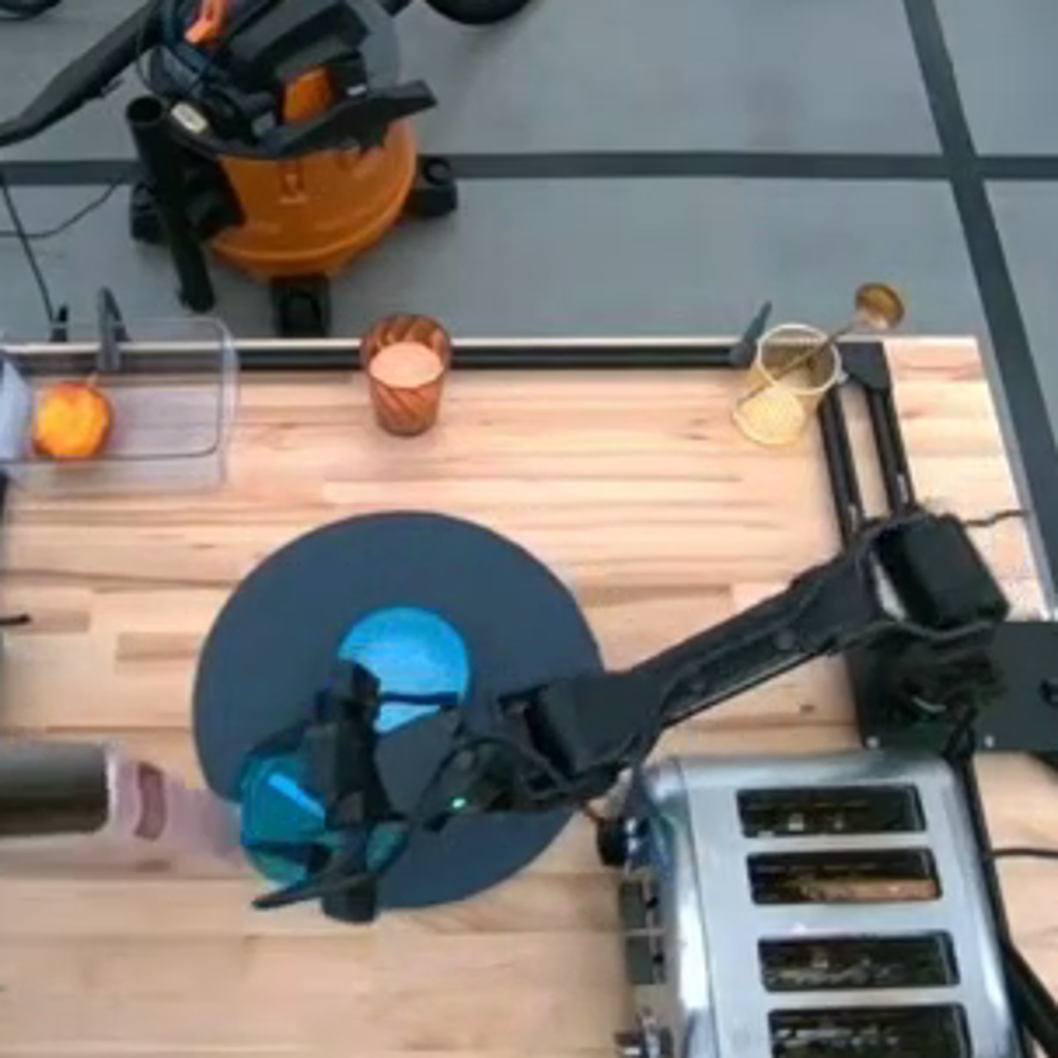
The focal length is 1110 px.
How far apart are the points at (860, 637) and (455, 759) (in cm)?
25.0
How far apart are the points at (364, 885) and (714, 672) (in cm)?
27.1
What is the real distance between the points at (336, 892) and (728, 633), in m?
0.303
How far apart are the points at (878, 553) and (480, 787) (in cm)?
29.8
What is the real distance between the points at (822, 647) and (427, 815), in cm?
27.9
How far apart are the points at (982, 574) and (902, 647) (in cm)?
6.8
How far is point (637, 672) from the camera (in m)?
0.715
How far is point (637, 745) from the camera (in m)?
0.708
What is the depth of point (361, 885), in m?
0.740
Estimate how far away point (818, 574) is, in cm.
67.2
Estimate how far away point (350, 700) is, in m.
0.793
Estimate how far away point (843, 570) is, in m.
0.670
